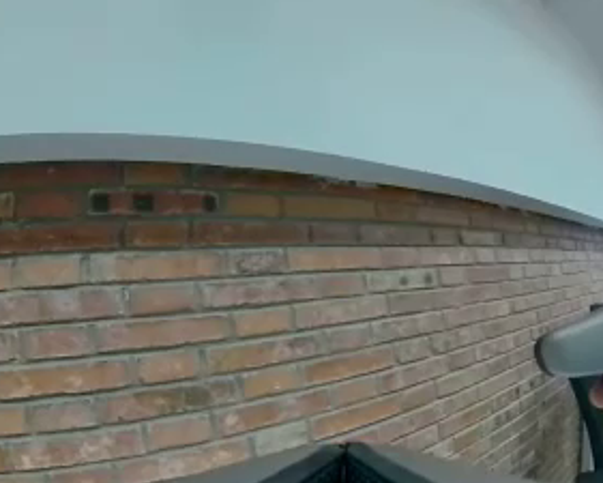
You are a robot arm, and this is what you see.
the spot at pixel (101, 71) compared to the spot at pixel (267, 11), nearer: spot at pixel (101, 71)
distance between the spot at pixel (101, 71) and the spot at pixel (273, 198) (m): 0.379
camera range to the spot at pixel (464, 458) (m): 0.723
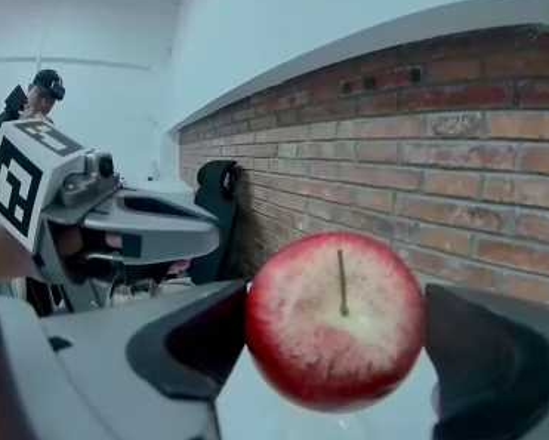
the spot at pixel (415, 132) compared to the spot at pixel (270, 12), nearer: spot at pixel (415, 132)
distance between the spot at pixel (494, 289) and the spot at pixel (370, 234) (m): 0.309
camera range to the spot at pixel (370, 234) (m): 0.528
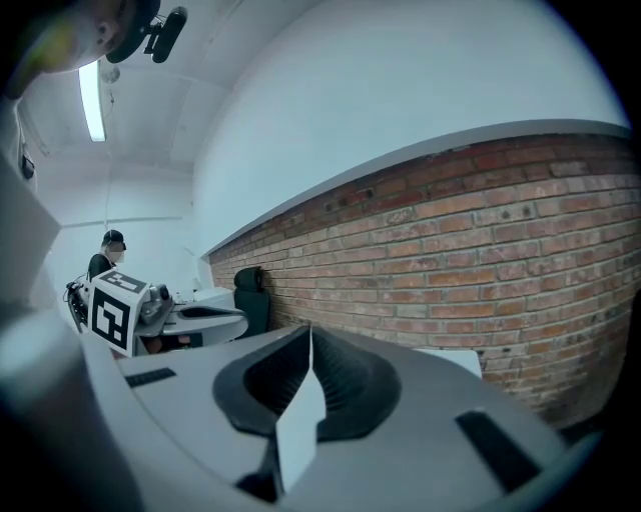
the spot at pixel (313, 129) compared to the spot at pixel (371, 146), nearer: spot at pixel (371, 146)
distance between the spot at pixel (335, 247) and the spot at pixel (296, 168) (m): 0.376
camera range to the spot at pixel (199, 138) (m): 1.483
